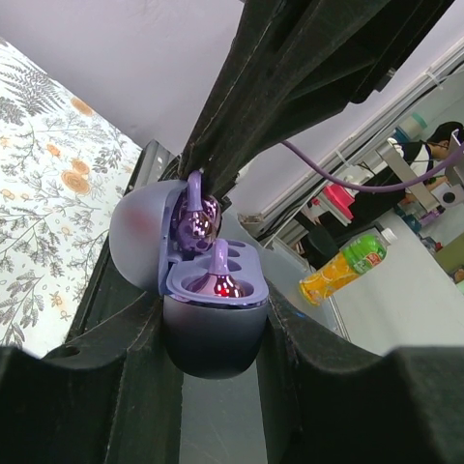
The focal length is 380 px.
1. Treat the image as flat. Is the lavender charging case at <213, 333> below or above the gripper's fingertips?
below
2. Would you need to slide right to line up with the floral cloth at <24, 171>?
no
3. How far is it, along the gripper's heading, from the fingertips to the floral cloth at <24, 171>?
24.9 cm
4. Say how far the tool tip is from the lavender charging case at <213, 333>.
6.0 cm
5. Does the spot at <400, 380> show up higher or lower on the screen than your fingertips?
lower
